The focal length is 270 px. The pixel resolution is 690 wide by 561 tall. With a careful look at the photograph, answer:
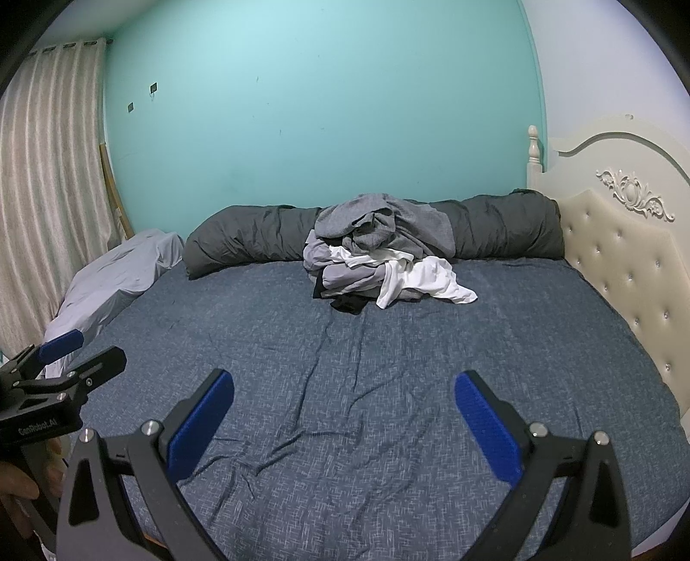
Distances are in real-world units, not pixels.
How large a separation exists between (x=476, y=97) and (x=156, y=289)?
1.763 m

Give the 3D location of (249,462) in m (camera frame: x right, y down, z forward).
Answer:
(-0.180, 0.309, 0.398)

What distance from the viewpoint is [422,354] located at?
0.602 m

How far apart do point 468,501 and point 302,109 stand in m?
1.497

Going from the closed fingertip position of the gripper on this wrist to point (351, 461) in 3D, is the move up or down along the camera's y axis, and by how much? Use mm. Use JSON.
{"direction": "down", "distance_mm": 251}

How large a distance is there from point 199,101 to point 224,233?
0.871 m

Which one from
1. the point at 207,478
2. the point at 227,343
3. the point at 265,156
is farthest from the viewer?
the point at 265,156

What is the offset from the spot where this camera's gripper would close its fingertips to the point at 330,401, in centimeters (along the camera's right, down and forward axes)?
(-3.2, 18.2, 39.1)

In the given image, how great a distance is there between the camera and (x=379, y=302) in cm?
78.4

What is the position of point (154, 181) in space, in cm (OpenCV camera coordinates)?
(-124.5, -74.8, 127.0)

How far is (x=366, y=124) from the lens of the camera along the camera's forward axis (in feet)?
3.445

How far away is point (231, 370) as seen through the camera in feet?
2.010

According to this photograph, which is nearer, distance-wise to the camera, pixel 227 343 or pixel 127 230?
pixel 227 343

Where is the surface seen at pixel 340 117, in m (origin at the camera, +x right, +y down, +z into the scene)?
(-0.023, -0.846, 1.048)

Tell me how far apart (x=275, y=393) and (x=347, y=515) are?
316 millimetres

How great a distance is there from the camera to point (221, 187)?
1288 millimetres

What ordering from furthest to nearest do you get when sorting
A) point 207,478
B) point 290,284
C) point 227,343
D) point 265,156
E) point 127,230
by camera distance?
point 127,230
point 265,156
point 290,284
point 227,343
point 207,478

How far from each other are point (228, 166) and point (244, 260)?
59.9cm

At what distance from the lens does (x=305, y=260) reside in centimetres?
90.2

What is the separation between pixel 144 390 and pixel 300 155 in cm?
119.8

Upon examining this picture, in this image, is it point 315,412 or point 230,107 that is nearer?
point 315,412

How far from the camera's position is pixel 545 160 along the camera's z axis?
0.898 m

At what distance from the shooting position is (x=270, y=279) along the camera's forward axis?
1.025m

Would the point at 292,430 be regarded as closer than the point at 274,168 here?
Yes

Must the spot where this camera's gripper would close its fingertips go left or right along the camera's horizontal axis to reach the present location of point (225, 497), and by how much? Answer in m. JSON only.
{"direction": "left", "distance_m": 0.213}

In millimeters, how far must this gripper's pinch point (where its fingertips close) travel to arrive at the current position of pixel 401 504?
352

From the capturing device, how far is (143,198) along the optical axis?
1334mm
